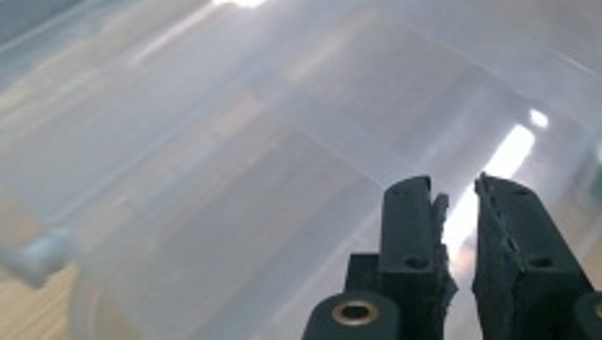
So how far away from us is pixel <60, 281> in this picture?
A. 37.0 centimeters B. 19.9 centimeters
A
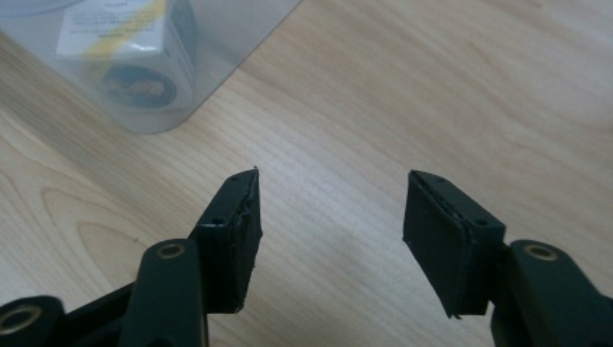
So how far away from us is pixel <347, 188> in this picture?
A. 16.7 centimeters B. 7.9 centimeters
A
